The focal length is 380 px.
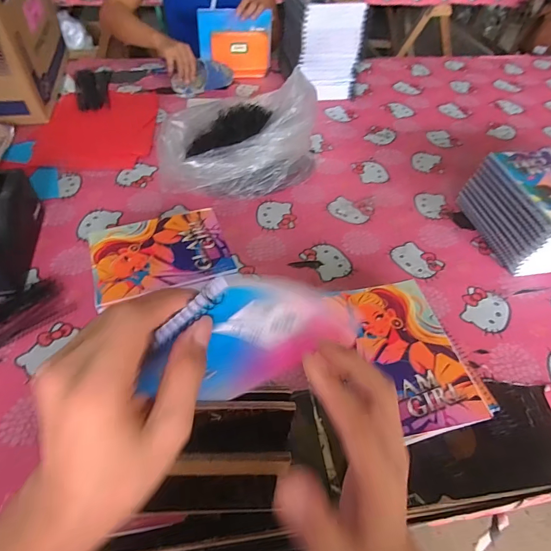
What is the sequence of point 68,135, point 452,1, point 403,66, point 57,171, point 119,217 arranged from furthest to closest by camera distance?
point 452,1 > point 403,66 > point 68,135 > point 57,171 > point 119,217

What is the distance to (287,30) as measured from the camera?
1042mm

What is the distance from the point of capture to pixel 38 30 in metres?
0.90

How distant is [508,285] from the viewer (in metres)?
0.64

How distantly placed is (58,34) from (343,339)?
1.25m

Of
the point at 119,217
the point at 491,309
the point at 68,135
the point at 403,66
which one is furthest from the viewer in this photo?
the point at 403,66

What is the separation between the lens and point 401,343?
48.6 cm

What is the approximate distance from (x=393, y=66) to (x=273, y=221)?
864 mm

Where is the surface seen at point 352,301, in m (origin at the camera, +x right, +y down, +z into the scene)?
(0.105, 0.036, 0.521)

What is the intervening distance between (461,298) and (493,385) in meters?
0.14

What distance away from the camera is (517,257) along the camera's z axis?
630 mm

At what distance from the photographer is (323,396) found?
0.698ft

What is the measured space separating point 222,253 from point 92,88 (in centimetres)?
74.7

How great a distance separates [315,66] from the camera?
96.6 centimetres

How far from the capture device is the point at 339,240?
683 millimetres

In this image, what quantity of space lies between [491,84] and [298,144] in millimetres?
836

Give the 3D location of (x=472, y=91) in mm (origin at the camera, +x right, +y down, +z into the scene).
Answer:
(585, -546, 1129)

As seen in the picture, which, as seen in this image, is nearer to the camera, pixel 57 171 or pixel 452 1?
pixel 57 171

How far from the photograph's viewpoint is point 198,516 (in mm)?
404

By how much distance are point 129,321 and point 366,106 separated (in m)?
1.03

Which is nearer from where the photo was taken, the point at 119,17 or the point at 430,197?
the point at 430,197

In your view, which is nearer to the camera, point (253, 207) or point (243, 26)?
point (253, 207)

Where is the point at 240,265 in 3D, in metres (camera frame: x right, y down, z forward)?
(-0.058, -0.016, 0.624)
